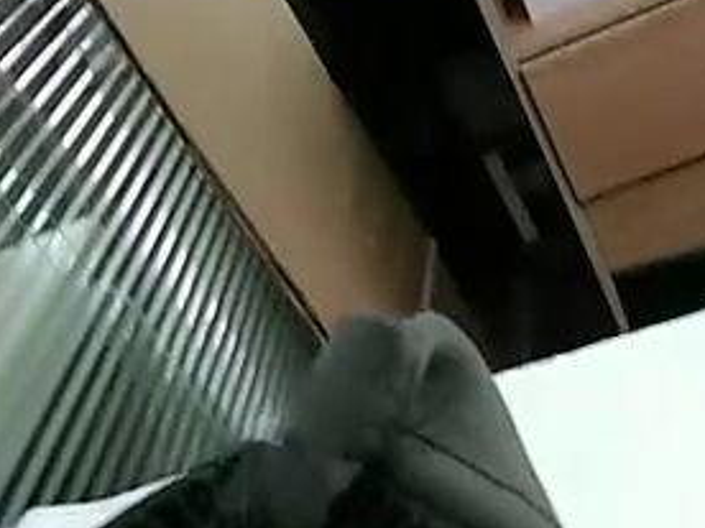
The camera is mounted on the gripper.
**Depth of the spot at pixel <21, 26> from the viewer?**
1.10 m.

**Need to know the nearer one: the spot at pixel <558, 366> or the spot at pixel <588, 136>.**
The spot at pixel <558, 366>.

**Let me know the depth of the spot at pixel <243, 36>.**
1.50 m.

